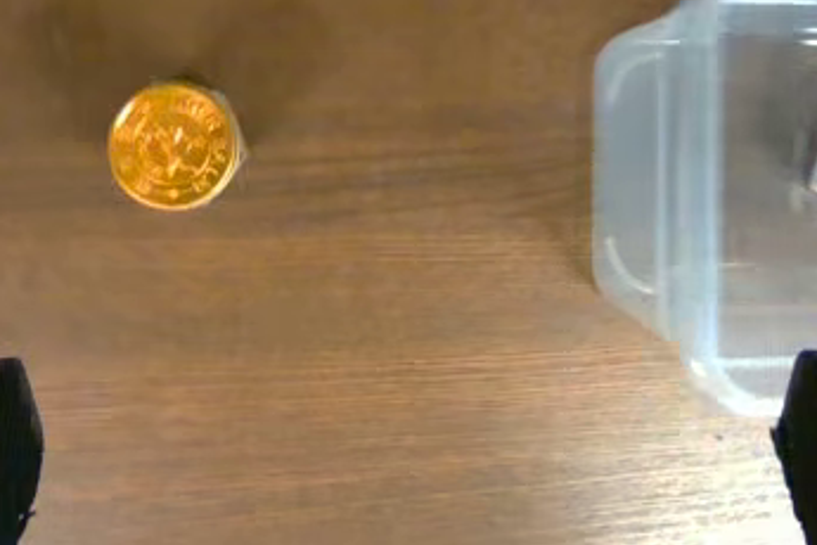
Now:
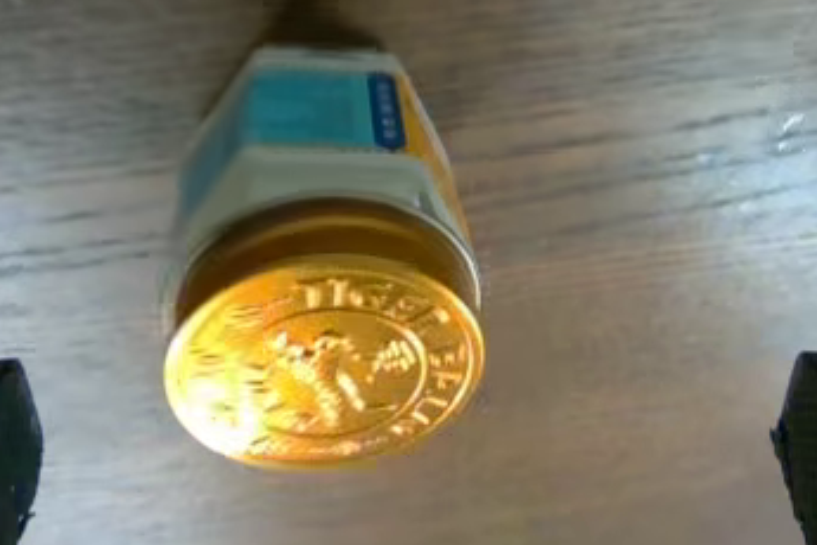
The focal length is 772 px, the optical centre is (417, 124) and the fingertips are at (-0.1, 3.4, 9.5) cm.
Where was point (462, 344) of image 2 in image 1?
[224, 132]
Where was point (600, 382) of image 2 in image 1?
[340, 343]
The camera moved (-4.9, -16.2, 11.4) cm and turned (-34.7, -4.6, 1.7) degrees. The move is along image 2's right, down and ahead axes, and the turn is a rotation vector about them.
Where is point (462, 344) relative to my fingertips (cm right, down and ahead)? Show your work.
Same point in image 1: (224, 132)
Lens distortion: small
Without the rotation = (224, 132) rotated by (34.7, 4.6, -1.7) degrees = (251, -387)
Parallax in y = -387 - 344 = -731 px
Pixels from centre = -387 - 124 = -511 px
Depth = (focal length * move down - pixels from centre * move ahead) / parallax = (772 * (-16.2) - (-511) * 11.4) / (-731) = (-12506.4 - (-5825.4)) / (-731) = -6681 / (-731) = 9.1 cm
Right of the camera = (x - centre x) * depth / focal length = (462 - 417) * 9.1 / 772 = 0.5 cm
Down from the camera = (y - centre y) * depth / focal length = (344 - 124) * 9.1 / 772 = 2.6 cm
Offset = (right, down, depth) - fingertips = (0.5, 2.6, 9.1) - (-0.1, 3.4, 9.5) = (0.6, -0.8, -0.4) cm
If I closed now, would that point be between the fingertips? yes
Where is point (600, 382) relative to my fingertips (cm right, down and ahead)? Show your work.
Same point in image 1: (340, 343)
Lens distortion: small
Without the rotation = (340, 343) rotated by (34.7, 4.6, -1.7) degrees = (403, -139)
Parallax in y = -139 - 382 = -521 px
Pixels from centre = -139 - 124 = -263 px
Depth = (focal length * move down - pixels from centre * move ahead) / parallax = (772 * (-16.2) - (-263) * 11.4) / (-521) = (-12506.4 - (-2998.2)) / (-521) = -9508.2 / (-521) = 18.2 cm
Right of the camera = (x - centre x) * depth / focal length = (600 - 417) * 18.2 / 772 = 4.3 cm
Down from the camera = (y - centre y) * depth / focal length = (382 - 124) * 18.2 / 772 = 6.1 cm
Offset = (right, down, depth) - fingertips = (4.3, 6.1, 18.2) - (-0.1, 3.4, 9.5) = (4.4, 2.7, 8.7) cm
If I closed now, would that point be between the fingertips? no
